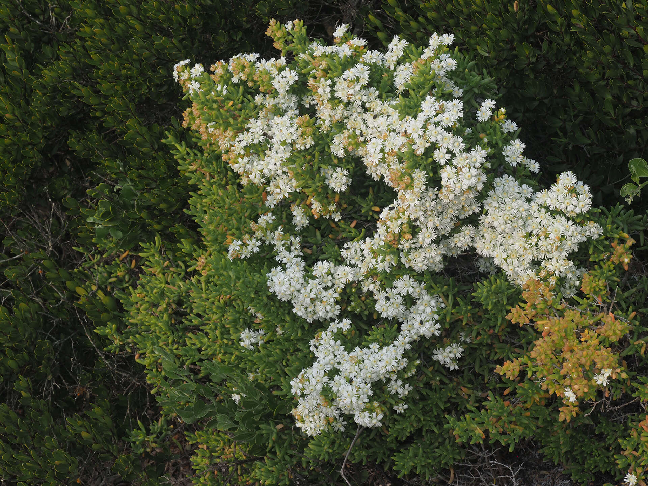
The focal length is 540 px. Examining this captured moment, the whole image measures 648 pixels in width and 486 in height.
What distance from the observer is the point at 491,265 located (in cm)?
318

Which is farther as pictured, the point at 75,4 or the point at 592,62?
the point at 75,4

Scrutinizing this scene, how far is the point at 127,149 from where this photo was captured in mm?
4648

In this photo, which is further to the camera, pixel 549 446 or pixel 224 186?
pixel 224 186

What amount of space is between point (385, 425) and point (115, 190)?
284cm

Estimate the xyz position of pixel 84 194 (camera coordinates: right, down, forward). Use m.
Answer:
(-2.15, -0.43, 4.86)

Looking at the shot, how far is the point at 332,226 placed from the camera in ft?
11.3

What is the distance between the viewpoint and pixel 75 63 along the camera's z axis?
14.5 feet

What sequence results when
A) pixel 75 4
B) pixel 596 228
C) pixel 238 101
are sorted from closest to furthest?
pixel 596 228 → pixel 238 101 → pixel 75 4

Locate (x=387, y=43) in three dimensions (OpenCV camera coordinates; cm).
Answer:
(47, -148, 401)

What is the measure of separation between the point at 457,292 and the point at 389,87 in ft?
4.33

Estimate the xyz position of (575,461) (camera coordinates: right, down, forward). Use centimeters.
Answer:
(147, 127, 315)

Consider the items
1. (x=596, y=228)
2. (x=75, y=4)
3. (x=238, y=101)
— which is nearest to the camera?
(x=596, y=228)

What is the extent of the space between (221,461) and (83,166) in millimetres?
2969

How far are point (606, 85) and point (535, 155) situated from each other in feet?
2.28

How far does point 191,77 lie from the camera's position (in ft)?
11.6

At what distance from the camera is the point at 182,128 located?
435cm

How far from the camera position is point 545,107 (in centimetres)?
378

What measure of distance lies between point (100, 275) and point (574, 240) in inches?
137

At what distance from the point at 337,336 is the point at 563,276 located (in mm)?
1281

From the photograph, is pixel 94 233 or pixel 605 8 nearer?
pixel 605 8

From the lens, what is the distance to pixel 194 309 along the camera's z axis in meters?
3.58

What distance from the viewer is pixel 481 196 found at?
3006 mm
